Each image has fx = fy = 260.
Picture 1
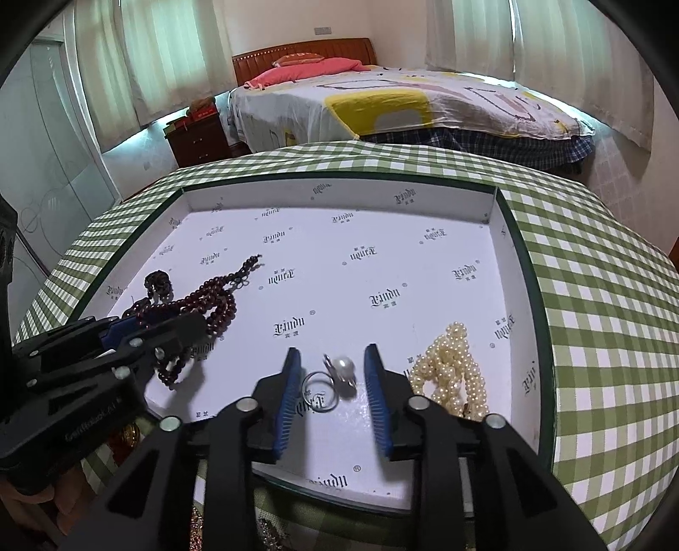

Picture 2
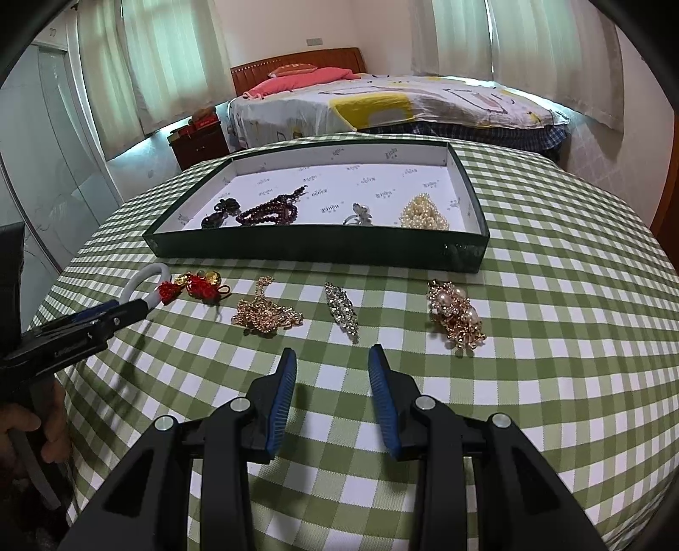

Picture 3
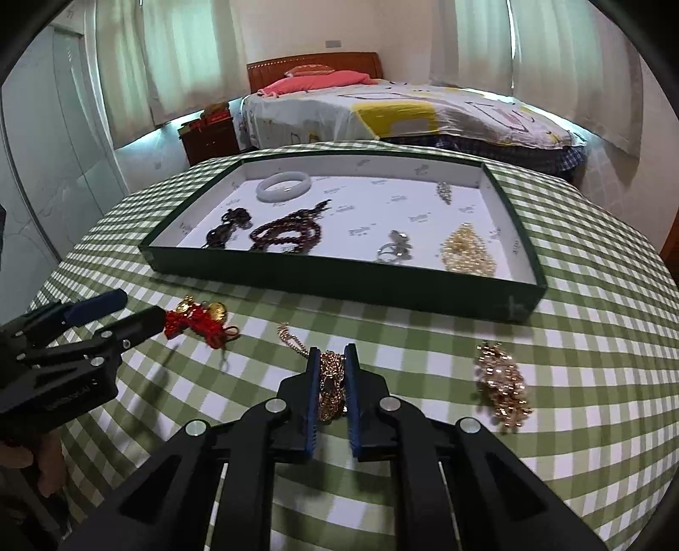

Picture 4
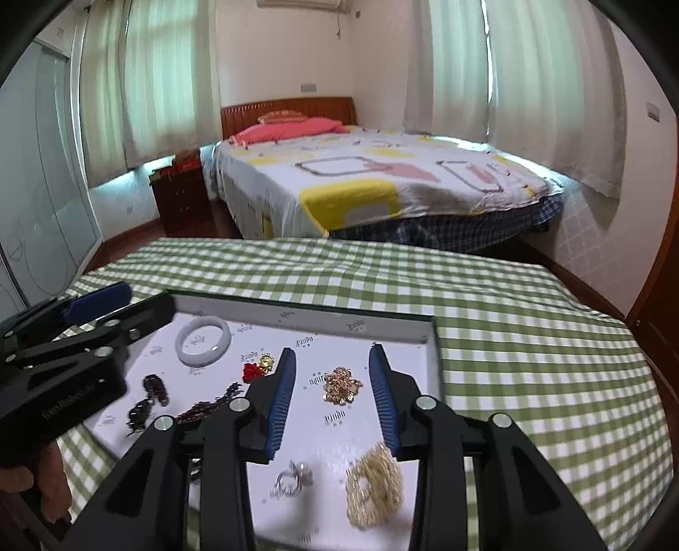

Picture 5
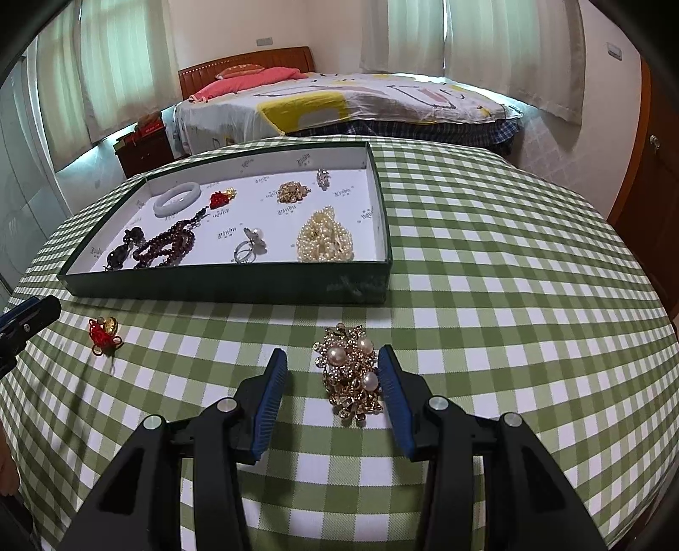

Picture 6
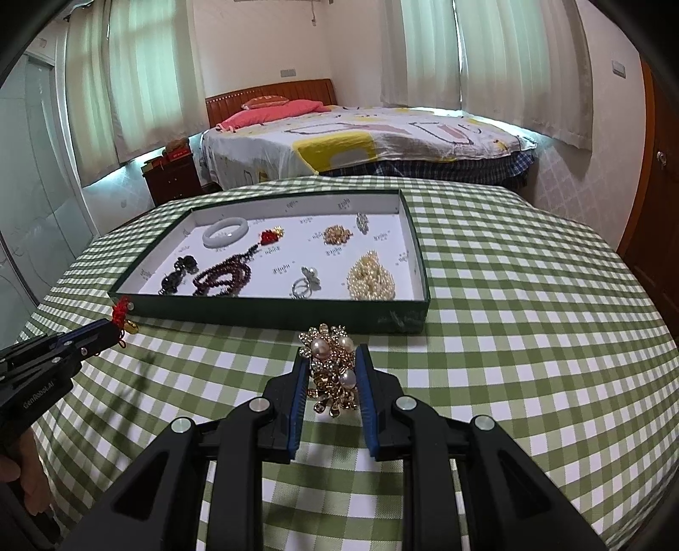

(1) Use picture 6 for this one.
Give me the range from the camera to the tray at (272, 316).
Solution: 19.2 cm
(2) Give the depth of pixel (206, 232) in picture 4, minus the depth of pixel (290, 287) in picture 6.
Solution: 150.2 cm
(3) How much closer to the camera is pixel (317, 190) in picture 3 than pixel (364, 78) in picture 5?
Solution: 79.7 cm
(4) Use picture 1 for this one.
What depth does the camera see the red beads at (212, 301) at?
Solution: 16.3 cm
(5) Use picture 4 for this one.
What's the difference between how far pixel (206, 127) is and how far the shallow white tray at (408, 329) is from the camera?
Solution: 147.1 cm
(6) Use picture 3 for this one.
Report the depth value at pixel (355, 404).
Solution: 7.7 cm
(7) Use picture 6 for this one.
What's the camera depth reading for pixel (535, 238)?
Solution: 27.4 cm
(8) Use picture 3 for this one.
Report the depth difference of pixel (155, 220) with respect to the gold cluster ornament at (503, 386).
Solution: 21.7 cm
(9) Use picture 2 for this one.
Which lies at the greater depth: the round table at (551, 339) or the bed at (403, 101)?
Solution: The bed
